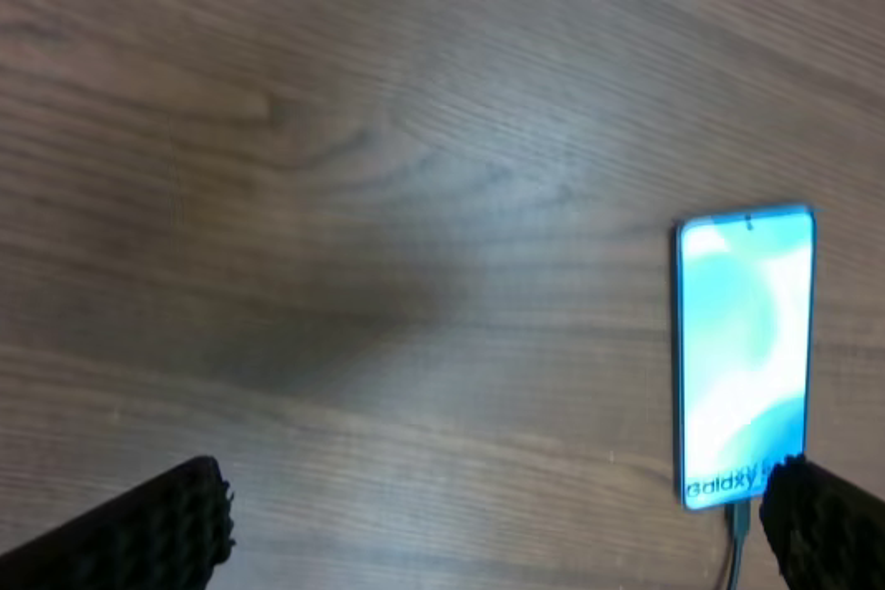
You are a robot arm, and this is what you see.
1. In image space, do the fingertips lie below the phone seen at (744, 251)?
yes
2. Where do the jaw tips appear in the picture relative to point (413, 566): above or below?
above
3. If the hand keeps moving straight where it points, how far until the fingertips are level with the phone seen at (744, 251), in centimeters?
17.3
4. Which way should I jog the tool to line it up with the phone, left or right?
right
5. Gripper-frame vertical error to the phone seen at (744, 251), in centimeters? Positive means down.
2.1
